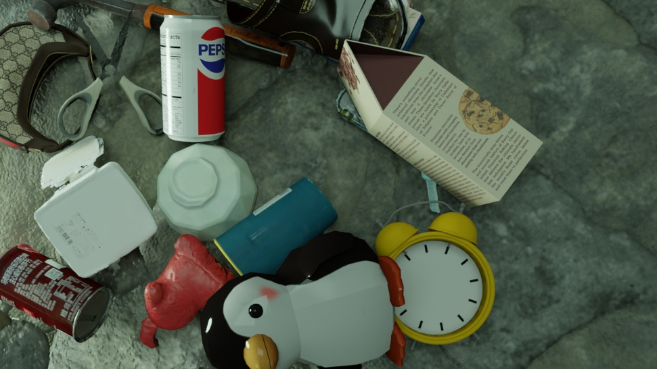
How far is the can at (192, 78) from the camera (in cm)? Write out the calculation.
Endpoints: (192, 15), (192, 142)
True span ≈ 14.2 cm
Span in pixels = 142 - 15 = 127 px
Focal length ≈ 620 px
Distance from the camera = focal length · true span / span in pixels = 620 · 14.2 / 127 = 69.3 cm
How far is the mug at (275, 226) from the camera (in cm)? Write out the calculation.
Endpoints: (230, 266), (328, 198)
True span ≈ 12.8 cm
Span in pixels = √((328 - 230)² + (266 - 198)²) = 119 px
Distance from the camera = focal length · true span / span in pixels = 620 · 12.8 / 119 = 66.7 cm
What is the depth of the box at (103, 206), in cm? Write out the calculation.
Endpoints: (51, 157), (123, 257)
True span ≈ 14.4 cm
Span in pixels = √((123 - 51)² + (257 - 157)²) = 123 px
Distance from the camera = focal length · true span / span in pixels = 620 · 14.4 / 123 = 72.6 cm
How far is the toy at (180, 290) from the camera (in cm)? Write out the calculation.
Endpoints: (216, 260), (140, 339)
True span ≈ 12.0 cm
Span in pixels = √((216 - 140)² + (339 - 260)²) = 110 px
Distance from the camera = focal length · true span / span in pixels = 620 · 12.0 / 110 = 67.6 cm
